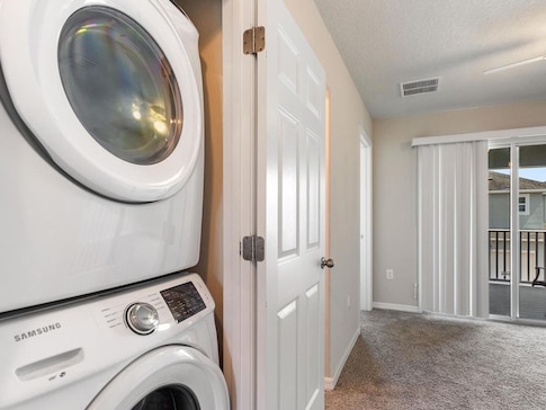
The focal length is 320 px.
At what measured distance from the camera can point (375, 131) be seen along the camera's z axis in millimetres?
4003

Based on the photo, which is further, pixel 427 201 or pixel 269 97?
pixel 427 201

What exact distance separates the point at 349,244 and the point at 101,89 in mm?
2252

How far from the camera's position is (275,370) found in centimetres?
110

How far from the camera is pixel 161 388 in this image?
0.73 m

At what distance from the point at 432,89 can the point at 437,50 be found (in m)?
0.74

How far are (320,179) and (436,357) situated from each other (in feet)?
6.26

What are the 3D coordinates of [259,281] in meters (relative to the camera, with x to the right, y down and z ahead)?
(-0.04, 0.25, 1.04)

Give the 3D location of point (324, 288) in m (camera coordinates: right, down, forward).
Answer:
(0.32, 0.52, 1.93)

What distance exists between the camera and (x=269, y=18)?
43.5 inches

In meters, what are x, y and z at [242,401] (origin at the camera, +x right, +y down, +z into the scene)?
(-0.10, 0.66, 1.03)

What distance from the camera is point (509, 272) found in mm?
3578

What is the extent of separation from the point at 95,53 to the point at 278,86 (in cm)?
64

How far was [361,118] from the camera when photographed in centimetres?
332

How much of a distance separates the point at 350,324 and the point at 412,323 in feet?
3.45

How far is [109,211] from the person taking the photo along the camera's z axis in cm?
66

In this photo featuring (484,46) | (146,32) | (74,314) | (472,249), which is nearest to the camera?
(74,314)

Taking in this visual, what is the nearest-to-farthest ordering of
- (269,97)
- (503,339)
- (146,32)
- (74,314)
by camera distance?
(74,314) → (146,32) → (269,97) → (503,339)

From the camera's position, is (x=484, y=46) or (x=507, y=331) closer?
(x=484, y=46)

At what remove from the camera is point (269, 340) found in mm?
1064

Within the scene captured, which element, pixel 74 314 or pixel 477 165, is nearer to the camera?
pixel 74 314

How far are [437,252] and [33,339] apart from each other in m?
3.86

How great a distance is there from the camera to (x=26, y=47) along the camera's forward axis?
1.69ft
